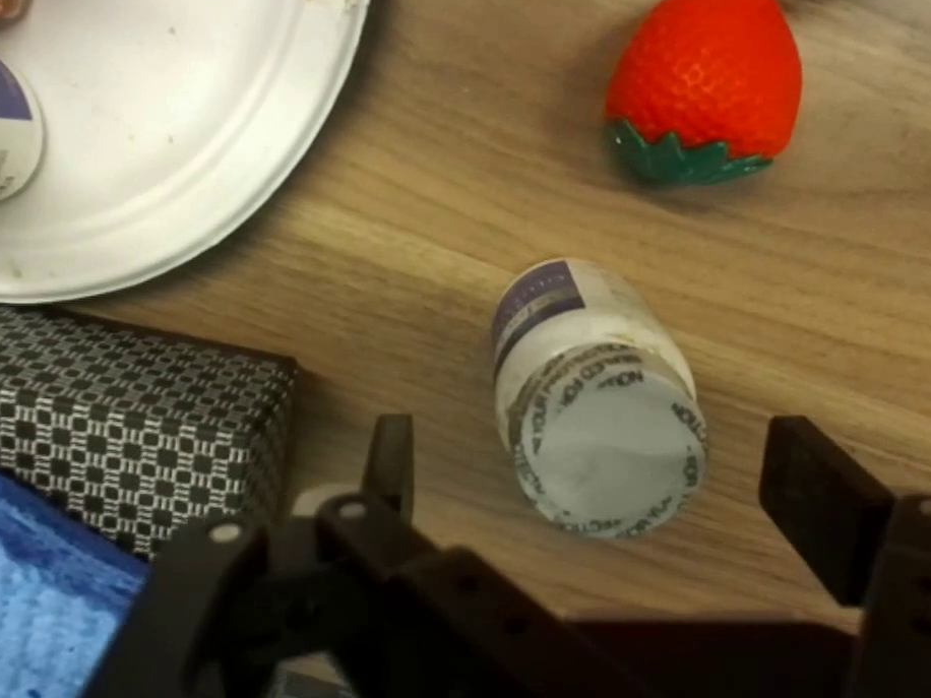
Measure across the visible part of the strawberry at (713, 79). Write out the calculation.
Real size ≈ 4.4 cm
Opposite edges: (612, 79), (801, 79)
Apparent size = 801 - 612 = 189 px
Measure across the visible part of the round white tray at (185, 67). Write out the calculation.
Real size ≈ 8.3 cm
Opposite edges: (5, 29), (222, 239)
Apparent size = sqrt((222 - 5)^2 + (239 - 29)^2) = 302 px
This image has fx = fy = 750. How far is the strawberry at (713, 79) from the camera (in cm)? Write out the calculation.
Distance = focal length * real size / apparent size = 750 * 4.4 / 189 = 17.5 cm
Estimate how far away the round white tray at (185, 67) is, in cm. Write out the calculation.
Distance = focal length * real size / apparent size = 750 * 8.3 / 302 = 20.6 cm
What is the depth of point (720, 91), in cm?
16.7
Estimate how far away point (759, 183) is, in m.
0.21
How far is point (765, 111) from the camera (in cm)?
17.1
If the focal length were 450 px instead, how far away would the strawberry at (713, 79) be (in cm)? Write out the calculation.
Distance = focal length * real size / apparent size = 450 * 4.4 / 189 = 10.5 cm
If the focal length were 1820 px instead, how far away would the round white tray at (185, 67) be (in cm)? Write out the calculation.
Distance = focal length * real size / apparent size = 1820 * 8.3 / 302 = 50.0 cm
